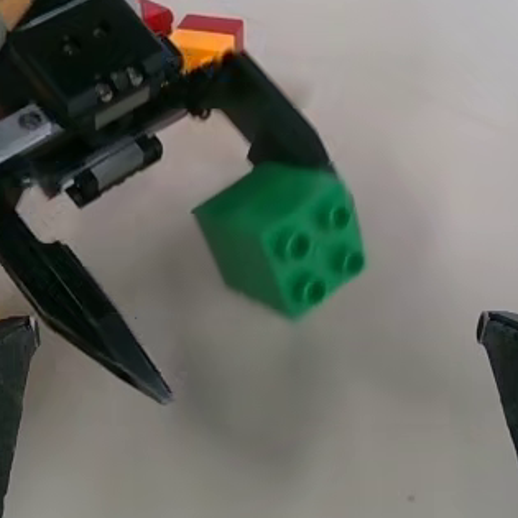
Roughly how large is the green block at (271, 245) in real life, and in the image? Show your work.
Real size ≈ 4.6 cm
Endpoints: (224, 278), (349, 193)
Size in the image = √((349 − 224)² + (278 − 193)²) = 151 px
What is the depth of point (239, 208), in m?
0.190
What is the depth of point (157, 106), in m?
0.198
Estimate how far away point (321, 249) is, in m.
0.188
